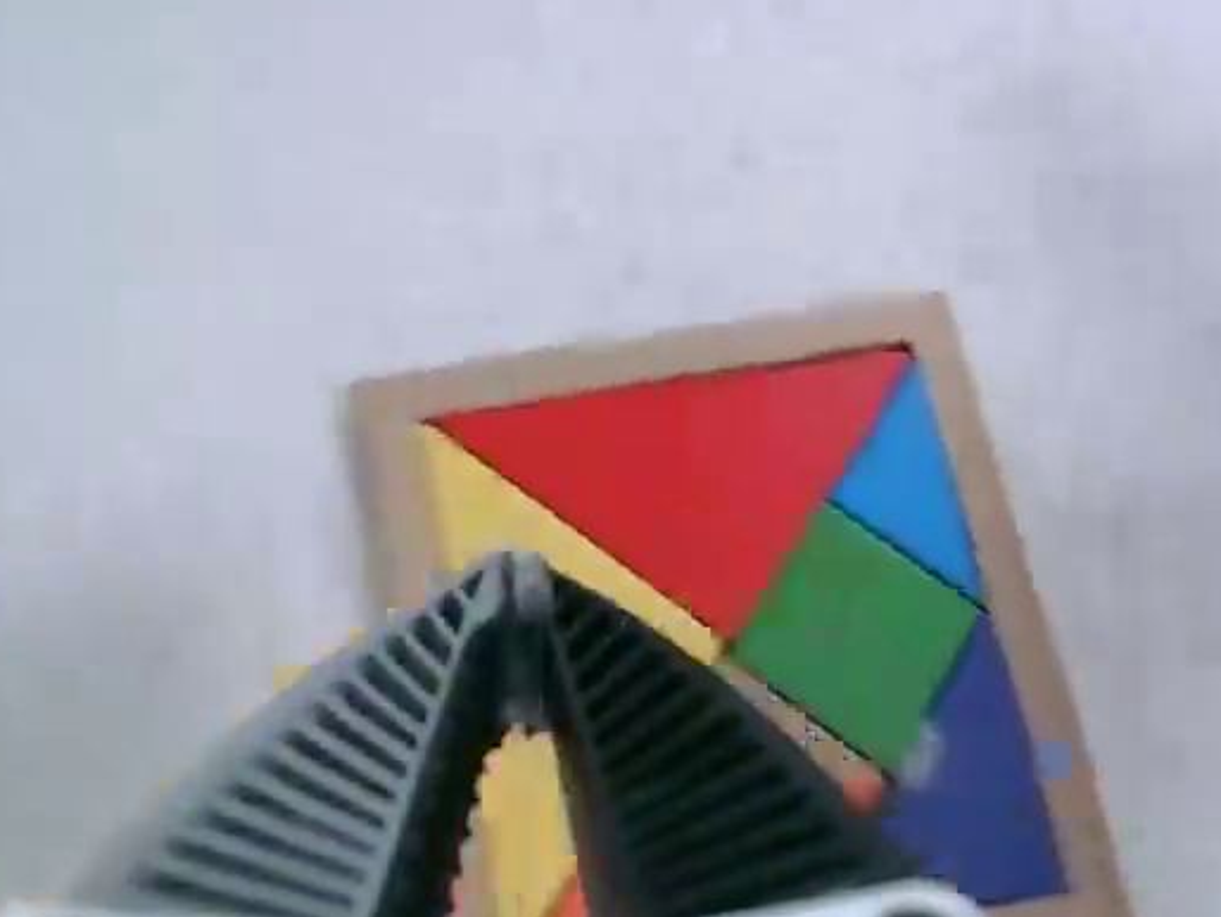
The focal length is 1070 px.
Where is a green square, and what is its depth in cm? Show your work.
Position in the image: (853, 637)
Edge pixels: (777, 583), (935, 689)
Size in pixels = √((935 - 777)² + (689 - 583)²) = 190 px
True size ≈ 3.3 cm
Distance = focal length · true size / size in pixels = 1070 · 3.3 / 190 = 18.6 cm
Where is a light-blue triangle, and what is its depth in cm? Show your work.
Position in the image: (896, 488)
Edge pixels: (845, 511), (953, 480)
Size in pixels = √((953 - 845)² + (511 - 480)²) = 112 px
True size ≈ 2.1 cm
Distance = focal length · true size / size in pixels = 1070 · 2.1 / 112 = 20.1 cm
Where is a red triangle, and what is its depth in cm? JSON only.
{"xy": [697, 476], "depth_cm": 19.8}
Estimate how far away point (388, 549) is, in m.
0.20
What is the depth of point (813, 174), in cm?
22.4
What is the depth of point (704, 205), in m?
0.22
